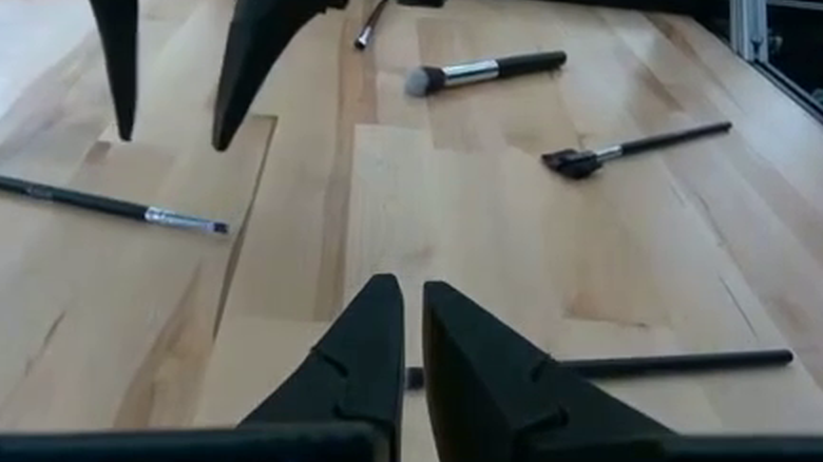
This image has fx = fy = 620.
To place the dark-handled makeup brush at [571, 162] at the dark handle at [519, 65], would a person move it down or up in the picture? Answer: up
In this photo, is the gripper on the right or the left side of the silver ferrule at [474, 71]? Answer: left
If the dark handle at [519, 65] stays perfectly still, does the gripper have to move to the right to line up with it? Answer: yes
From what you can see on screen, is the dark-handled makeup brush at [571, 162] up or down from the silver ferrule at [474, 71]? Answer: down
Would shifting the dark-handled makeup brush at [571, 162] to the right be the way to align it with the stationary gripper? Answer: no
